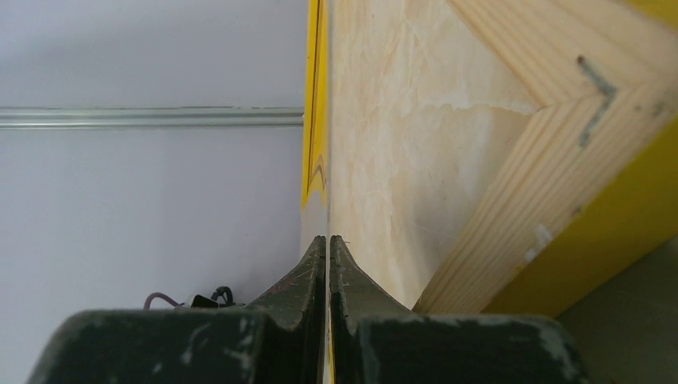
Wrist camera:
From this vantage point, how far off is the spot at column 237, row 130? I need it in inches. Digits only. 27.3
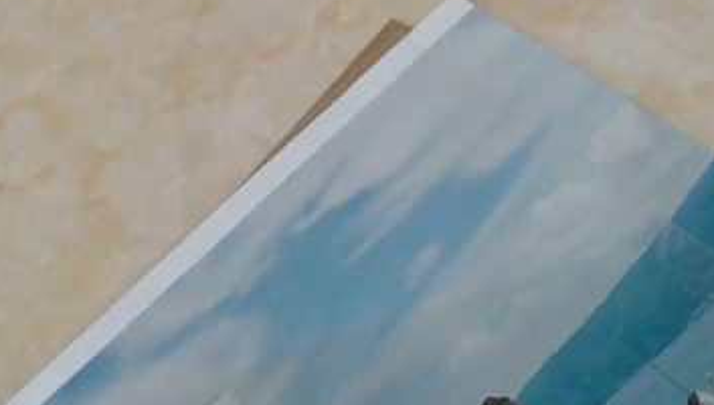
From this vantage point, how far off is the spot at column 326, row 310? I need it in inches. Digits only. 15.2
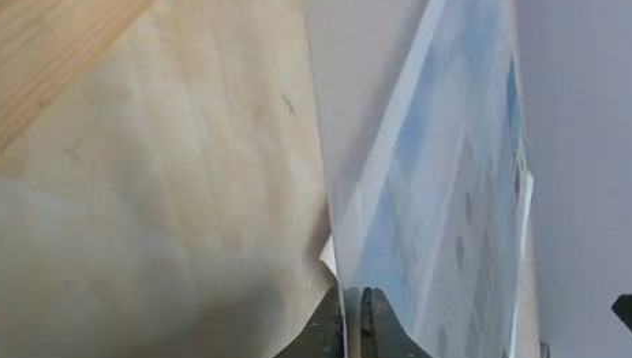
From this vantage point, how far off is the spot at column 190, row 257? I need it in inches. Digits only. 4.7
